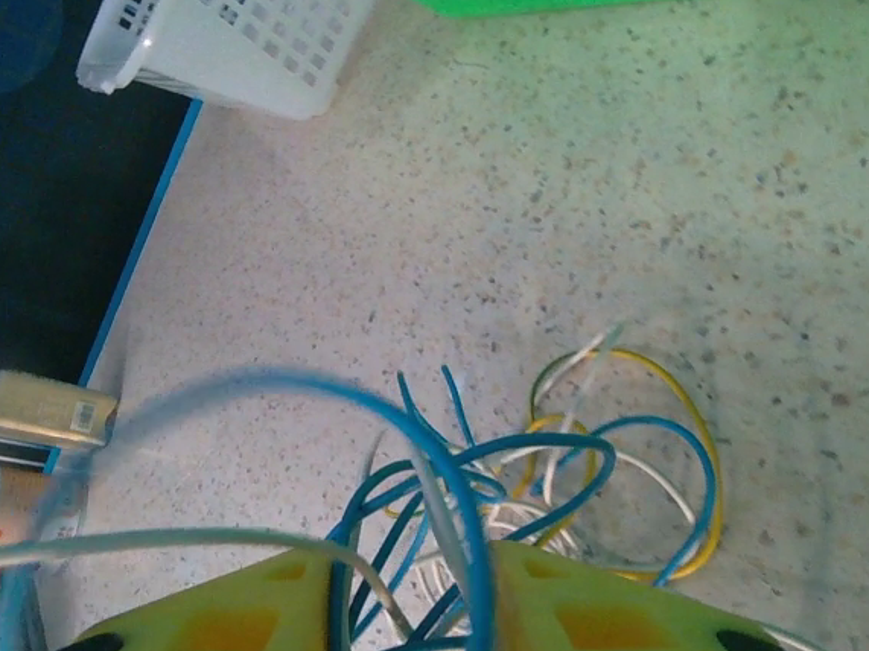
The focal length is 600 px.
So in this shot, is the white basket near (267, 44) right or left of the small jar? Answer in JSON.
Answer:
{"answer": "right"}
To head to the small jar, should the white basket near (267, 44) move down or up in the image? Answer in JSON.
Answer:
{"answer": "down"}
If the gripper moves 6 inches straight forward, do its fingertips overshoot the position level with the small jar? Answer in JSON.
Answer:
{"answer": false}
